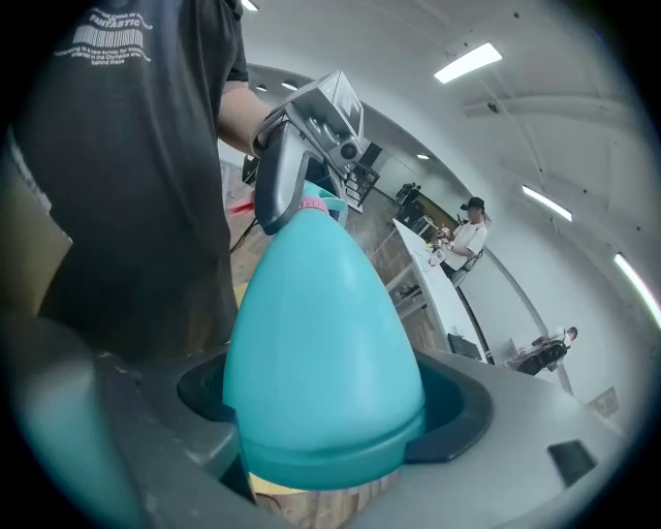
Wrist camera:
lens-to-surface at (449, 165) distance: 3.56 meters
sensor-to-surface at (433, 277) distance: 1.35 meters
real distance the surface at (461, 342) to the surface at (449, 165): 5.25 meters
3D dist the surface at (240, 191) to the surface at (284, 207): 3.13 meters
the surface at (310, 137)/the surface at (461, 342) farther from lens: The surface at (461, 342)
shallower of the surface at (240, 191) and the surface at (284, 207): The surface at (284, 207)
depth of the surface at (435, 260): 1.26 meters
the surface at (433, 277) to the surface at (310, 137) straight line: 1.61 meters
